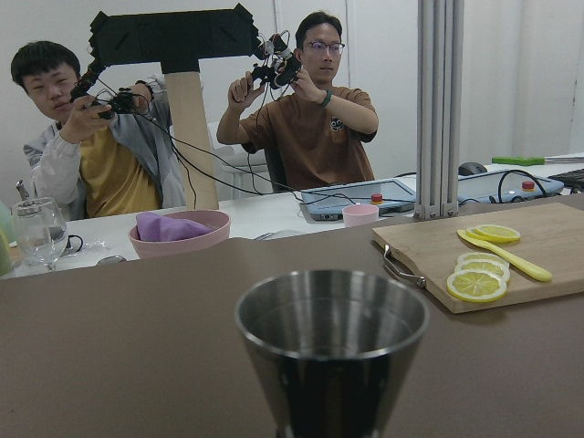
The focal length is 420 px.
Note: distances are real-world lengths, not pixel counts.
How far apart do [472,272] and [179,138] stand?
93.1 cm

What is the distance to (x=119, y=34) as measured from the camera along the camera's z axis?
108.8cm

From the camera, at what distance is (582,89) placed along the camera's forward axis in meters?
2.160

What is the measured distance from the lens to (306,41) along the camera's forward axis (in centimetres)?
165.1

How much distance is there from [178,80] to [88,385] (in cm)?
94.1

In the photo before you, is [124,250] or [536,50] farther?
[536,50]

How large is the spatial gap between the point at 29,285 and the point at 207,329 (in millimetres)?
319

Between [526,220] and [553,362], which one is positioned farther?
[526,220]

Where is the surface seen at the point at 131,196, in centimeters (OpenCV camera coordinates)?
(-58.6, -9.0, 155.0)

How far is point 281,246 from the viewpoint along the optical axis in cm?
66.3

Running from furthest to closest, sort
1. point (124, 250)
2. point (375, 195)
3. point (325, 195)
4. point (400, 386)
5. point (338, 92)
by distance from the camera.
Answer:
point (338, 92) > point (325, 195) > point (375, 195) > point (124, 250) > point (400, 386)

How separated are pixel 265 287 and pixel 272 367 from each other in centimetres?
5.0

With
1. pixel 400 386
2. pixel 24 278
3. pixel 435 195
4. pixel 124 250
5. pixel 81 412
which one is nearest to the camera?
pixel 400 386

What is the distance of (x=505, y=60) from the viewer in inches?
99.37

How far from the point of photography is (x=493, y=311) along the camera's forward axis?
44.3 cm

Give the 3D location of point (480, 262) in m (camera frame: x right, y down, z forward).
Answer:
(0.219, 0.048, 0.495)

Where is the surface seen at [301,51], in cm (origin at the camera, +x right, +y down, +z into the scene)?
(3.6, -67.9, 169.6)

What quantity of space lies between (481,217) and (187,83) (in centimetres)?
84.7

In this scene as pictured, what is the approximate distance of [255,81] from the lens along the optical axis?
4.700ft

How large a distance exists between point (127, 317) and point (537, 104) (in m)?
2.602

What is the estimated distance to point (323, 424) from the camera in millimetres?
128

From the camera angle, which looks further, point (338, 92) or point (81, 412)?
point (338, 92)

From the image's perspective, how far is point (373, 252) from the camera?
0.615 metres
